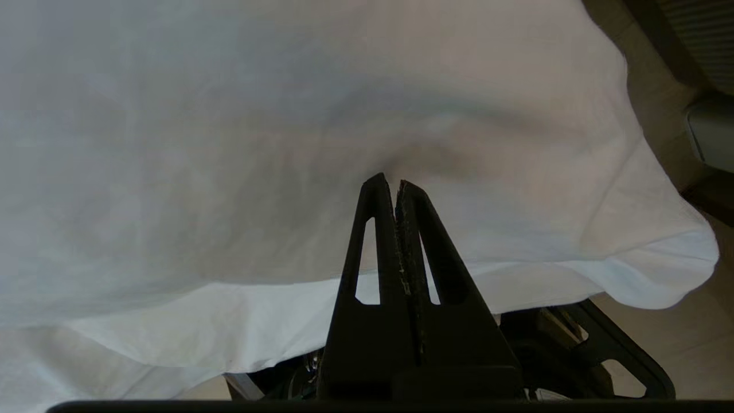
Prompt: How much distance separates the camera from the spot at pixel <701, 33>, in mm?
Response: 468 mm.

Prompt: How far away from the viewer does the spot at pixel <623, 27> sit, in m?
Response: 0.618 m.

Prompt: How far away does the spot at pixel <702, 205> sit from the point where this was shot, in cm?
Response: 67.7 cm.

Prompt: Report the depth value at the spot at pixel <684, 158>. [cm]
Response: 68.5 cm.

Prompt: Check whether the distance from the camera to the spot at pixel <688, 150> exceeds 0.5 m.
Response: Yes.

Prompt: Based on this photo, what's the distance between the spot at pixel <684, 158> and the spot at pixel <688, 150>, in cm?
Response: 1.6 cm.

